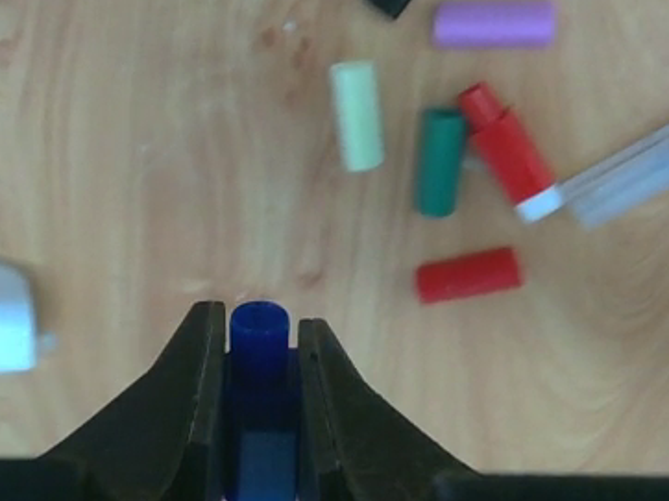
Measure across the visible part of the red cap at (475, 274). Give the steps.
Real span ≈ 3.0 cm
Edges: (416, 287), (517, 265)
Span in pixels = √((517 − 416)² + (287 − 265)²) = 103 px
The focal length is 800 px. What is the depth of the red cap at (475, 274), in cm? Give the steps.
Distance from the camera = focal length × real span / span in pixels = 800 × 3.0 / 103 = 23.3 cm
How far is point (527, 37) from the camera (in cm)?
20.6
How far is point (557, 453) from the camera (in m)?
0.258
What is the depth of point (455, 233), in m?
0.241
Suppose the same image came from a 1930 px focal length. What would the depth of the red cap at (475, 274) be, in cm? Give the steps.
Distance from the camera = focal length × real span / span in pixels = 1930 × 3.0 / 103 = 56.2 cm
